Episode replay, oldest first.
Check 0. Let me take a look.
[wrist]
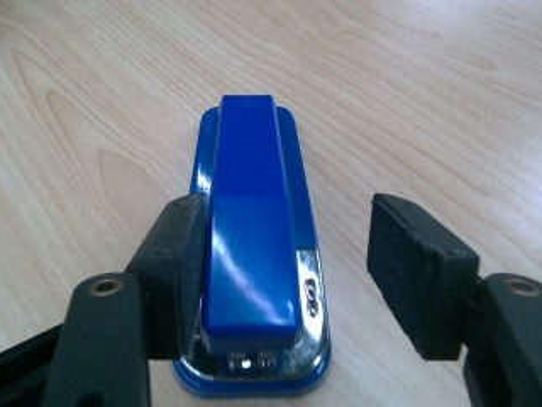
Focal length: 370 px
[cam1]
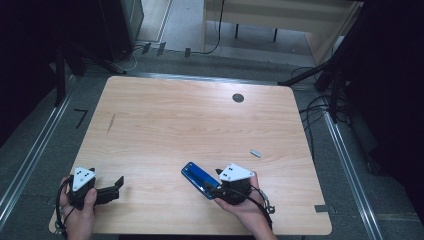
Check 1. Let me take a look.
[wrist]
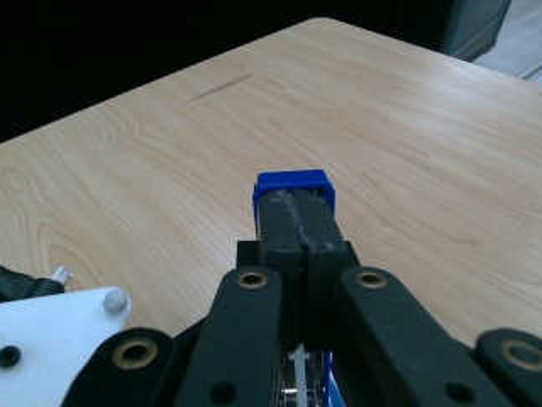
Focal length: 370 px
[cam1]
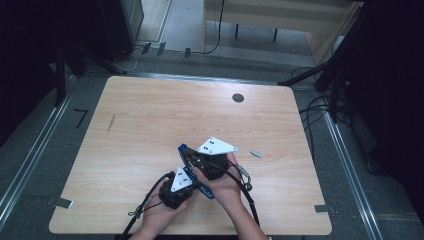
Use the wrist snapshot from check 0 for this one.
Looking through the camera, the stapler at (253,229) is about 0.108 metres away.
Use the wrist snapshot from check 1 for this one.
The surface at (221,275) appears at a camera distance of 0.243 metres.
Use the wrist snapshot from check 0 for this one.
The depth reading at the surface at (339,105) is 0.212 metres.
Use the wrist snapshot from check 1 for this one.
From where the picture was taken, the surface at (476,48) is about 1.645 metres away.
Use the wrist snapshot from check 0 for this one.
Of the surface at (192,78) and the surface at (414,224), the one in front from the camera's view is the surface at (414,224).
